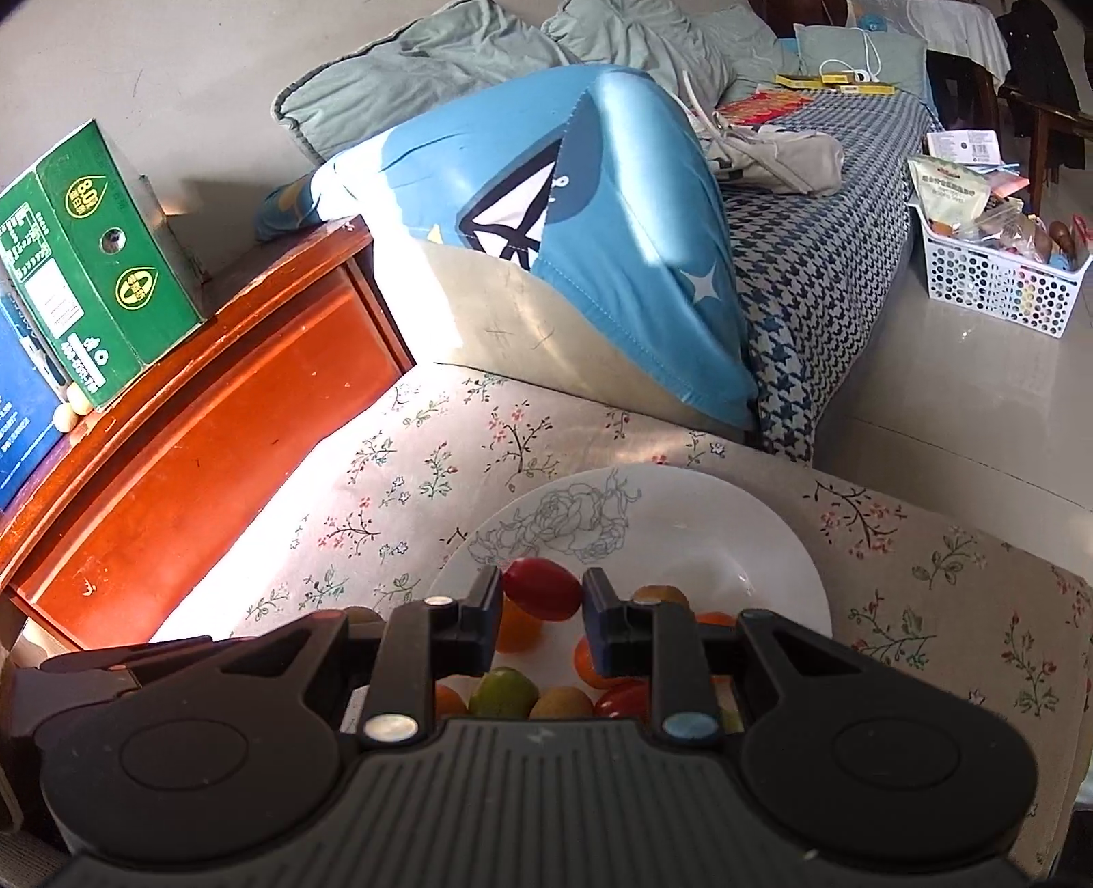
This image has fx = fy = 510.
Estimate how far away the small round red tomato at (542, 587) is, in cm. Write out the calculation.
Actual span ≈ 1.7 cm
Edges: (528, 614), (555, 563)
Span in the image = √((555 − 528)² + (614 − 563)²) = 58 px
Distance from the camera = focal length × actual span / span in the image = 510 × 1.7 / 58 = 14.9 cm
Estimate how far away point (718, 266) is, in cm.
25.1
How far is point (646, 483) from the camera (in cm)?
27.5
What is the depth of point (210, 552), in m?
0.39
